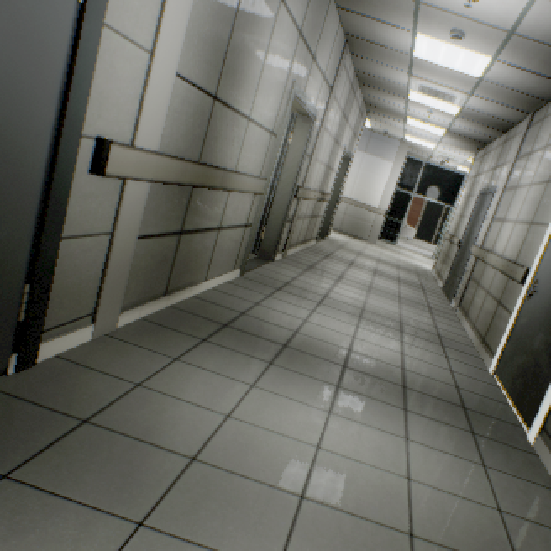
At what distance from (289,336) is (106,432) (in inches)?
92.2

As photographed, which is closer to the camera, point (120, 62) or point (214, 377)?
point (120, 62)

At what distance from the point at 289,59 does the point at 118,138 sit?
123 inches

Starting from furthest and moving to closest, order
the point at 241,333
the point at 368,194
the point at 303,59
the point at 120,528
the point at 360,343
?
the point at 368,194 > the point at 303,59 > the point at 360,343 > the point at 241,333 > the point at 120,528

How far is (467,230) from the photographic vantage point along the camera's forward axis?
414 inches

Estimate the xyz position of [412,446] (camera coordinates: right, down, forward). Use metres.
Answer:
(0.83, 1.03, 3.05)

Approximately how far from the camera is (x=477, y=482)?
2.80 m

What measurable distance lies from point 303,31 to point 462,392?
3.94m

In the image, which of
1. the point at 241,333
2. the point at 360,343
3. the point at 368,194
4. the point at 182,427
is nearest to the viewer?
the point at 182,427

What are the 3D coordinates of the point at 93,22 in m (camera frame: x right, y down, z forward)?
(-0.73, -1.03, 2.48)

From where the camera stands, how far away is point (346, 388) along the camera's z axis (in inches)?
146

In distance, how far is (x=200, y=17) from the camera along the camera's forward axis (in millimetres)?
3488

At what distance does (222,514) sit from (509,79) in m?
6.83

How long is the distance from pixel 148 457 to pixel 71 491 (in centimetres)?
37

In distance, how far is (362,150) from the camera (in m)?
17.2

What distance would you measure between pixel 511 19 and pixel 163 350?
4.47 m

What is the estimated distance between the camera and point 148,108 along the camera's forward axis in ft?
10.3

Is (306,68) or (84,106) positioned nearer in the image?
(84,106)

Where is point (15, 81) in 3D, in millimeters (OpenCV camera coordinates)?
(-913, -683, 2177)

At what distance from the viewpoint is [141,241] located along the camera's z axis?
3.65 metres

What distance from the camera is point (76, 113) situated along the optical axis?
255 cm

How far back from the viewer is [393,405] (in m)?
3.63

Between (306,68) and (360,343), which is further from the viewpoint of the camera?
(306,68)
